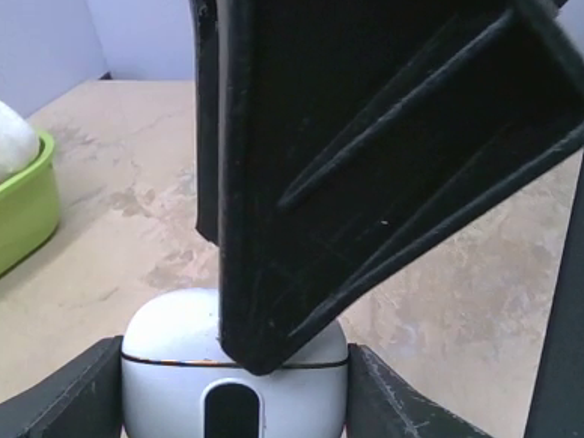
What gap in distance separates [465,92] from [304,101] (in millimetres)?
27

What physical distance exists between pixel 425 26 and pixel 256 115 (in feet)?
0.099

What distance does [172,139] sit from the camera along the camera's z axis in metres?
0.679

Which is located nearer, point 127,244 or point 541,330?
point 541,330

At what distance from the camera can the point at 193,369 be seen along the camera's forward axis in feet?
0.409

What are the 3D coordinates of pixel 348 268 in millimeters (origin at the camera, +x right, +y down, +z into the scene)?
(11, 10, 112)

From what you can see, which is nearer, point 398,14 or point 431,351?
point 398,14

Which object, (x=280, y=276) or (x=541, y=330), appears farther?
(x=541, y=330)

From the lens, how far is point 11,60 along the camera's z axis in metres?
0.794

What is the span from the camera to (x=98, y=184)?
2.026ft

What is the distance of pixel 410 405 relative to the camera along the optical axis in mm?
102

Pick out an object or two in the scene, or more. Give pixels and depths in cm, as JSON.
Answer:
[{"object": "charging case", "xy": [235, 407], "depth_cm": 12.5}]

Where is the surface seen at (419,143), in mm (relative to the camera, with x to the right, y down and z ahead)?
(22, -13, 103)

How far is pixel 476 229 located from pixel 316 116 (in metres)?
0.380

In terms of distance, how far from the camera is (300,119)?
100mm

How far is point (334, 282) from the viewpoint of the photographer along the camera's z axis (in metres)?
0.112

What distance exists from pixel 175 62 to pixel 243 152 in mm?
833

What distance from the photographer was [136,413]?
127 mm
